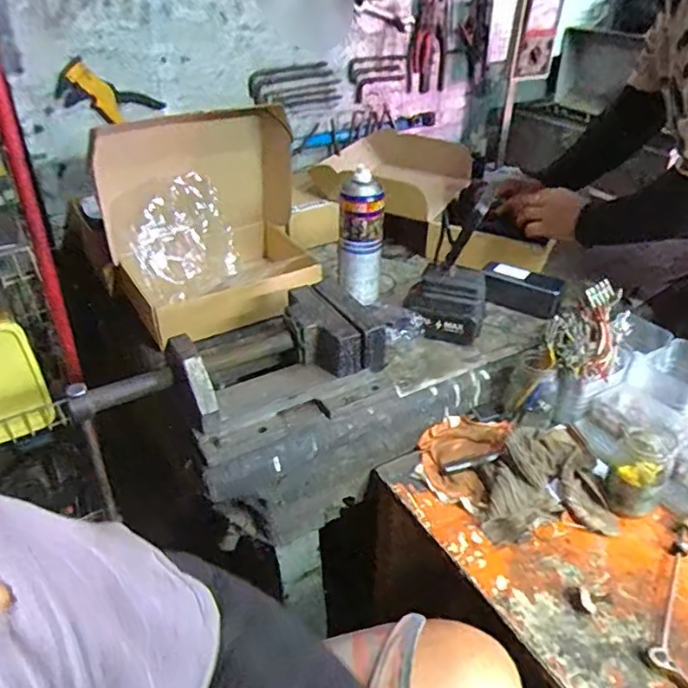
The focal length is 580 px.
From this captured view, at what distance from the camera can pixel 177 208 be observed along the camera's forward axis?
2.908ft

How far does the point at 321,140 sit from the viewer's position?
1249 mm

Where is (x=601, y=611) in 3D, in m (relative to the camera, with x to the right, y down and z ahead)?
(0.260, 0.270, 0.589)

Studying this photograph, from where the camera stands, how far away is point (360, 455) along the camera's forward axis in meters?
0.740

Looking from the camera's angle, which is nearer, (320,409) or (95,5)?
(320,409)

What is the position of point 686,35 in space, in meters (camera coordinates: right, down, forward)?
(0.387, -0.348, 0.660)

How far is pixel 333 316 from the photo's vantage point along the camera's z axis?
28.73 inches

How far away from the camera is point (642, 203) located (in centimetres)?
82.8

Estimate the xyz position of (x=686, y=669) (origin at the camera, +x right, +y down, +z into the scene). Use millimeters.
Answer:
(315, 299, 536)

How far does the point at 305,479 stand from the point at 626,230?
0.583m

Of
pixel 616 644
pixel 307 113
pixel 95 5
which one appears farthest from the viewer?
pixel 307 113

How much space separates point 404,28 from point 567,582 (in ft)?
3.627

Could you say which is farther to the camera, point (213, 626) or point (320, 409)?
point (320, 409)

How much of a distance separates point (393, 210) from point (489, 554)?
23.78 inches

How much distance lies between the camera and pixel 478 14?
1297 mm

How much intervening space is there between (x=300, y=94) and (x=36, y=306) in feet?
2.235

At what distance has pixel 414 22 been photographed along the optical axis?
4.048 ft

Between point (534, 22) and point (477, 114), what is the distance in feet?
0.893

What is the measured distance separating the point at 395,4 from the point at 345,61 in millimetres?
151

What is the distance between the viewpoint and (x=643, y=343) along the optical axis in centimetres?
87.4

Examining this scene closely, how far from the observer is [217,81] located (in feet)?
3.606

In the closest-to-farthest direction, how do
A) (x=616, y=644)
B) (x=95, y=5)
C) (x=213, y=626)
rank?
(x=213, y=626) < (x=616, y=644) < (x=95, y=5)

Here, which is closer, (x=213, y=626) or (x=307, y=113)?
(x=213, y=626)
